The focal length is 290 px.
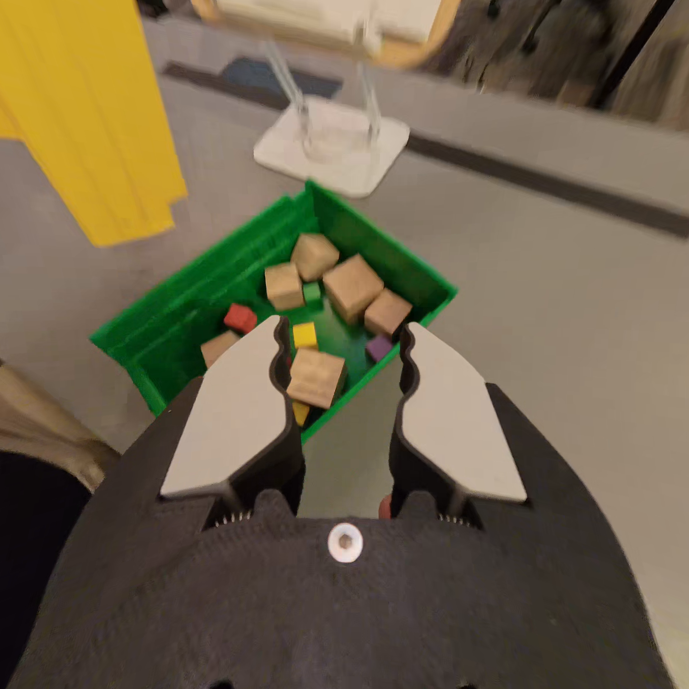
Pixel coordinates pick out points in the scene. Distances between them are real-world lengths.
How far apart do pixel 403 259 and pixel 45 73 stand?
27.6 cm

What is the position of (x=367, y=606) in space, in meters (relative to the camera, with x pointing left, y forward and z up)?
(-0.003, 0.043, -0.038)

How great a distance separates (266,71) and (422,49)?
44.6 cm

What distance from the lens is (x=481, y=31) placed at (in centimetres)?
166.5

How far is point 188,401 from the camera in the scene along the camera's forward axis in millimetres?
82

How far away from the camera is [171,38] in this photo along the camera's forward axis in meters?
0.644

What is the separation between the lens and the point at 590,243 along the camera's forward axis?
0.374 m

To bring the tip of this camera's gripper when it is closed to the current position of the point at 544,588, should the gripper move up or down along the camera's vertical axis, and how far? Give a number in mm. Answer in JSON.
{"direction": "down", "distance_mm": 47}

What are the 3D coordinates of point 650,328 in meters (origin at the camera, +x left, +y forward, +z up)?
(-0.348, 0.329, 0.018)

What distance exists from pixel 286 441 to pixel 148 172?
0.943 ft

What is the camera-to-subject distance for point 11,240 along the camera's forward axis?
472 millimetres

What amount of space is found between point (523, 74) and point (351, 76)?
5.304 ft

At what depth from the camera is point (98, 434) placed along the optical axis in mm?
347

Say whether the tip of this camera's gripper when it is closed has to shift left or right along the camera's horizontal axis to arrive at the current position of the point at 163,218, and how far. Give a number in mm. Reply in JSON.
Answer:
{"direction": "left", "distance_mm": 175}

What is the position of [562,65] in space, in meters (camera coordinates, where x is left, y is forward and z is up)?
(-1.137, 1.505, 1.453)

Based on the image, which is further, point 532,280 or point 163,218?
point 532,280

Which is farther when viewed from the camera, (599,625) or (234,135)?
(234,135)

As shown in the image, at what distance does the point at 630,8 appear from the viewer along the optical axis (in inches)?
63.74

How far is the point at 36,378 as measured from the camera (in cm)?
38.1

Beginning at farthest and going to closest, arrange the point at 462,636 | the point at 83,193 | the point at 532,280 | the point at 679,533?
the point at 532,280
the point at 679,533
the point at 83,193
the point at 462,636

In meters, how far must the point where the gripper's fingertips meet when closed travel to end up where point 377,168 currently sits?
0.406

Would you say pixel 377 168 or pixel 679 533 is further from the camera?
pixel 377 168

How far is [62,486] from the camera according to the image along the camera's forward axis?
33.3cm

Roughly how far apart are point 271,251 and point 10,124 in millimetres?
268

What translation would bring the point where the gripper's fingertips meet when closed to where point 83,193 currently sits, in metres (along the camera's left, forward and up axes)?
(0.200, 0.077, 0.106)

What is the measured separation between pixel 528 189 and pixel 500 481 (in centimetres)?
48.7

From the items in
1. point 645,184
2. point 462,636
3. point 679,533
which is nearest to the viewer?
point 462,636
